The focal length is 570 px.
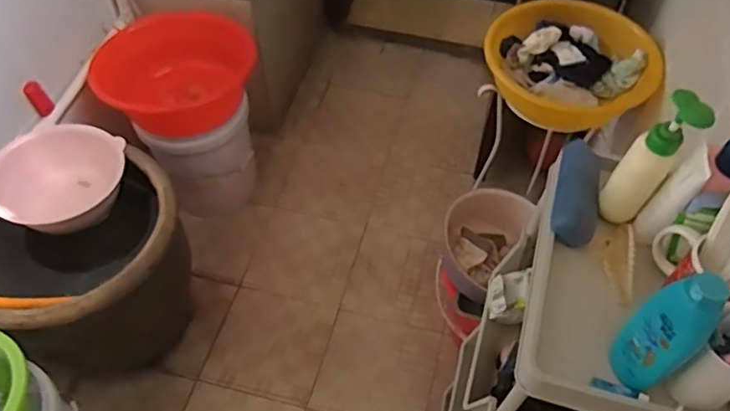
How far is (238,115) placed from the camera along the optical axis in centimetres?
181.3

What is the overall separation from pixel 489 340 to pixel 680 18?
0.950 m

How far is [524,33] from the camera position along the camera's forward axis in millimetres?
1519

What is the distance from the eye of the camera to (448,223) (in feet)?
5.005

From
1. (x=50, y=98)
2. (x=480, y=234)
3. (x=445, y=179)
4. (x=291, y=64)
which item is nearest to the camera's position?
(x=480, y=234)

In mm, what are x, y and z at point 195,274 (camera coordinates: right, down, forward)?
(-543, 224, 1843)

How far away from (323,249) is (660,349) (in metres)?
1.539

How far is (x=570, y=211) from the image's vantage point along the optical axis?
0.740 m

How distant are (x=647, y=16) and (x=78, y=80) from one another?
6.161 ft

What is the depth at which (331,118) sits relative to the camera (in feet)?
8.604

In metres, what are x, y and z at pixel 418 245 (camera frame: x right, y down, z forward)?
(0.205, 0.154, 2.146)

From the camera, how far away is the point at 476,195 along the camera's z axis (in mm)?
1517

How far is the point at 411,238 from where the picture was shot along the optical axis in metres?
2.169

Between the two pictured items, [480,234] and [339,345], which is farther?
[339,345]

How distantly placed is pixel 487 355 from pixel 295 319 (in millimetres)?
945

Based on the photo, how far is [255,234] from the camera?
6.649ft

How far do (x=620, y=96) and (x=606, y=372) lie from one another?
39.19 inches

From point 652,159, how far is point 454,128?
1957 mm

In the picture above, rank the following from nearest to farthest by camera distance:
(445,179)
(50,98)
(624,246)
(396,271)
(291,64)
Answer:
(624,246), (50,98), (396,271), (445,179), (291,64)

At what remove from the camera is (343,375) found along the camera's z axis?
171.9 centimetres

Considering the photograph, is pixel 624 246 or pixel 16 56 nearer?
pixel 624 246

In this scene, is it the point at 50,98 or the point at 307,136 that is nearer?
the point at 50,98

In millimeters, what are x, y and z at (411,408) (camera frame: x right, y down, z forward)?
(140, 607, 1658)
